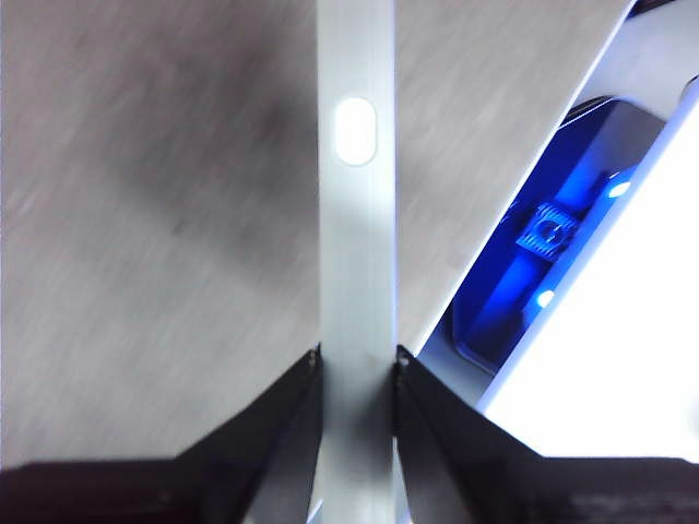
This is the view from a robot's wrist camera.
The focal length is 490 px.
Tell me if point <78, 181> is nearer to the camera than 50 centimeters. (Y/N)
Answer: Y
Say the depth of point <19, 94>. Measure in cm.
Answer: approximately 29.4 centimeters
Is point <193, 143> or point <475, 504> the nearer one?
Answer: point <475, 504>
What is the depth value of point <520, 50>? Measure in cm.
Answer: approximately 25.2 centimeters
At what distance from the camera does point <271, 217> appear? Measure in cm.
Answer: approximately 27.7 centimeters
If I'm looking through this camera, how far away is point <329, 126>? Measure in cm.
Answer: approximately 11.5 centimeters
